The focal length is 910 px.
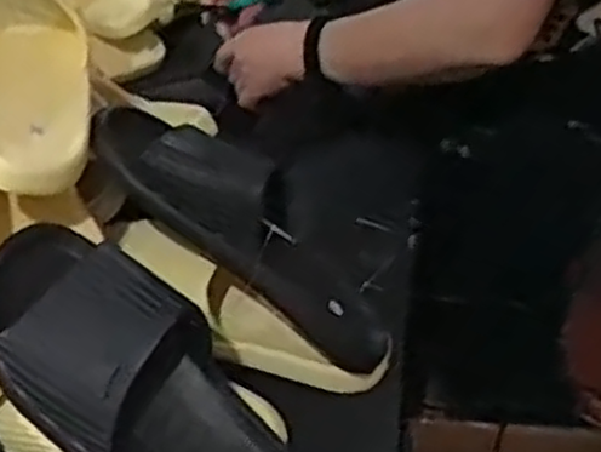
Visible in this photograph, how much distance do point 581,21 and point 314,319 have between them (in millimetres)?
428

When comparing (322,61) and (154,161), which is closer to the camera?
(154,161)

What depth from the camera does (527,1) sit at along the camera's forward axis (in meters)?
0.771

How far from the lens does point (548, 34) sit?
2.887 ft

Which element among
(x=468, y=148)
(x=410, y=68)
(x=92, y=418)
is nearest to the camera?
(x=92, y=418)

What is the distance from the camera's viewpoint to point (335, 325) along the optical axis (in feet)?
2.230

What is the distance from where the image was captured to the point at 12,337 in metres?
0.532

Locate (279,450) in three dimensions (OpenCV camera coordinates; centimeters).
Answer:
(-1.3, 14.0, 56.6)

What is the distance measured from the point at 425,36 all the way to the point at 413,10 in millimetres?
32

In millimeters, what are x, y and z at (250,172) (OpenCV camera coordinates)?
(-35, -37, 625)

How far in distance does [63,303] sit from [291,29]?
47.2cm

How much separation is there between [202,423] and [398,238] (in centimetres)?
40.1

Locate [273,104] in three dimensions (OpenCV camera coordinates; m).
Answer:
(-0.031, -0.135, 1.017)

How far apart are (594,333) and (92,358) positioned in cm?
86.0

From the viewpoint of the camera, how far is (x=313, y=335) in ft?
2.229

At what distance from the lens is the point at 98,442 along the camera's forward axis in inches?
20.87

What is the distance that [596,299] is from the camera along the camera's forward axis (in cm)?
121.2

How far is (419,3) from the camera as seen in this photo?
2.636 feet

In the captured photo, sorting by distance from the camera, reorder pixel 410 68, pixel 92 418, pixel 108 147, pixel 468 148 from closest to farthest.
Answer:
pixel 92 418 → pixel 108 147 → pixel 410 68 → pixel 468 148

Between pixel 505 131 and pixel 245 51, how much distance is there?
0.288m

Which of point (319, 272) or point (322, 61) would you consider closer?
point (319, 272)

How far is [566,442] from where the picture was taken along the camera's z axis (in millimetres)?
1159

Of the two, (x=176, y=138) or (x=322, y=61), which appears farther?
(x=322, y=61)
